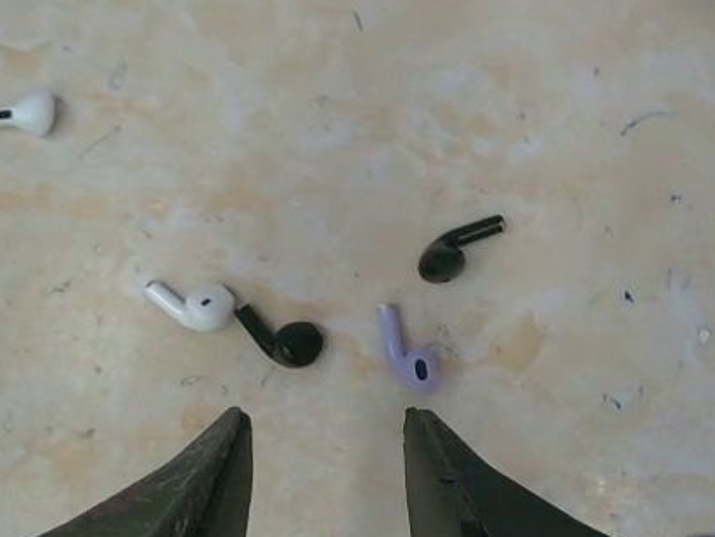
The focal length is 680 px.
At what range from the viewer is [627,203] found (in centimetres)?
22.4

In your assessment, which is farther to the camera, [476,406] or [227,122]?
[227,122]

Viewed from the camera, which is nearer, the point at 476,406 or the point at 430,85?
the point at 476,406

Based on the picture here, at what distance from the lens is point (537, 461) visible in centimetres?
21.3

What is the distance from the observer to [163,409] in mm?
233

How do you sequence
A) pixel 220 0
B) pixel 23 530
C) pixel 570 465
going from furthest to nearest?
1. pixel 220 0
2. pixel 23 530
3. pixel 570 465

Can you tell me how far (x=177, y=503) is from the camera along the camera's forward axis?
87mm

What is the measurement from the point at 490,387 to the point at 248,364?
82 millimetres

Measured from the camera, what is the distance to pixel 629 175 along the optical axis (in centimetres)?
22.5

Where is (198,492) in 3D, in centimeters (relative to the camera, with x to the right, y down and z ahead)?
(-2.2, 3.2, 9.3)

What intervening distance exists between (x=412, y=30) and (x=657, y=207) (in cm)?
10.2

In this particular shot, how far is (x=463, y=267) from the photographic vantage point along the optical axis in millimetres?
220

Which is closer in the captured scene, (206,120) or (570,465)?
(570,465)

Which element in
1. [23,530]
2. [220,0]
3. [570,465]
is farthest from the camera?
[220,0]

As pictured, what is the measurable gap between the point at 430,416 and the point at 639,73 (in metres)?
0.155

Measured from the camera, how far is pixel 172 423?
0.232 m

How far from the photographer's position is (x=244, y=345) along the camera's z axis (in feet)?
0.765

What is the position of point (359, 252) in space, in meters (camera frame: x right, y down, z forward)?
(0.001, -0.005, 0.233)

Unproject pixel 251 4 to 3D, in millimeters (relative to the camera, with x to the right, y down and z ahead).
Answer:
(-38, -95, 254)

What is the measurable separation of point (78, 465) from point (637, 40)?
0.241 metres

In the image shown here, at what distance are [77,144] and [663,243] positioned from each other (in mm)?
209

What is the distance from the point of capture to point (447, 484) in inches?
3.80

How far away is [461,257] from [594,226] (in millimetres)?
46
